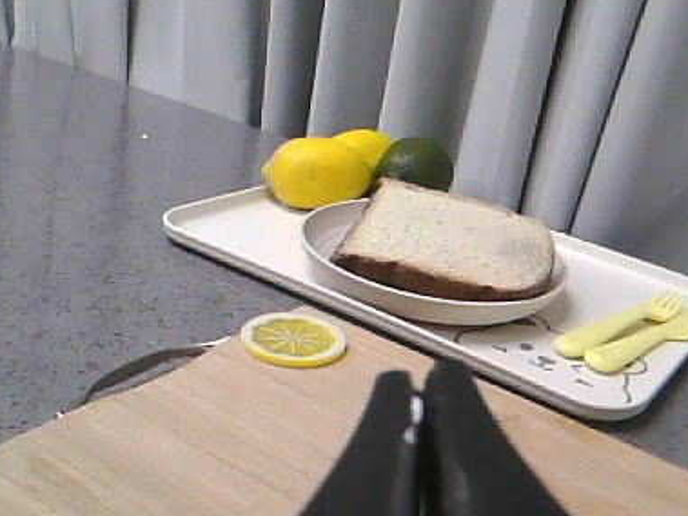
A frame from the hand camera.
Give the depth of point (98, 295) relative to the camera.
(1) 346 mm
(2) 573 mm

(2)

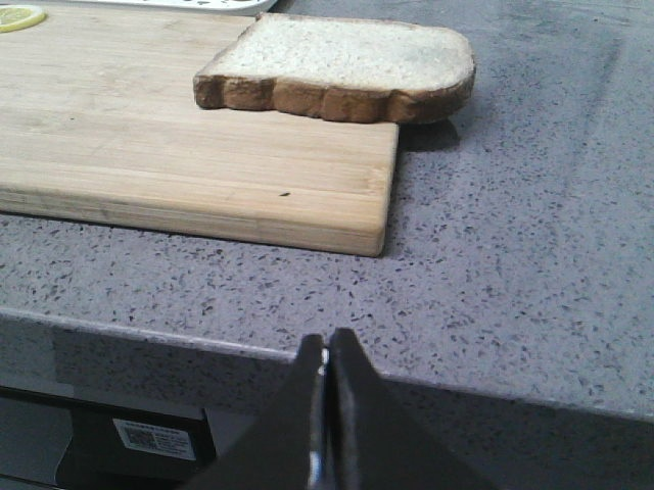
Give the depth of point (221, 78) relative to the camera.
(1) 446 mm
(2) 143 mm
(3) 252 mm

(3)

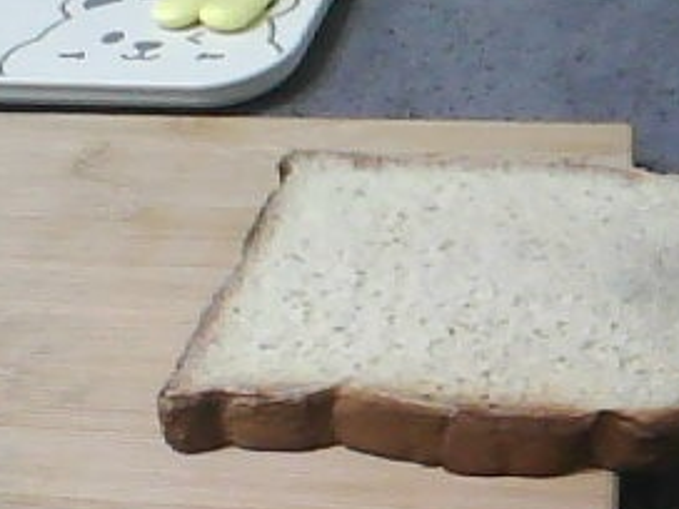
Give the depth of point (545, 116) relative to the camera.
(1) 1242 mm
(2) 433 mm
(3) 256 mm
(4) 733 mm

(2)

